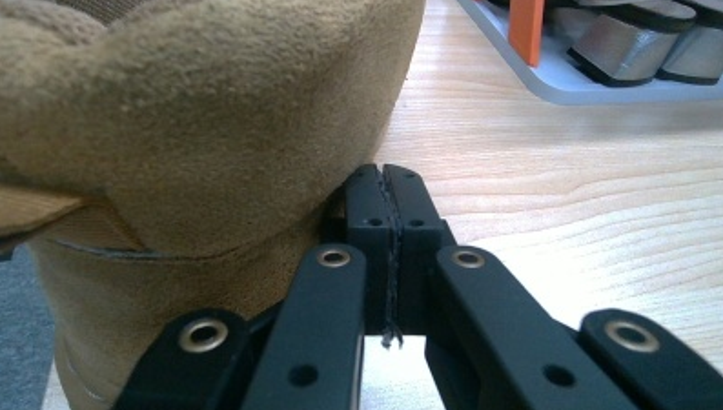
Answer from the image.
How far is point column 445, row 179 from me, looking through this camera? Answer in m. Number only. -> 0.228
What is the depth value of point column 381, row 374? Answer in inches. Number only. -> 6.1
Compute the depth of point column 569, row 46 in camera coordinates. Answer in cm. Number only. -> 34.5
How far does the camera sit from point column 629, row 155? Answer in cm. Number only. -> 26.8
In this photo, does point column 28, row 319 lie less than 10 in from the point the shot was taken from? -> no
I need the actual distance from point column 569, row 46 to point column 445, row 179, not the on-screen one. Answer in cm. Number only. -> 21.6
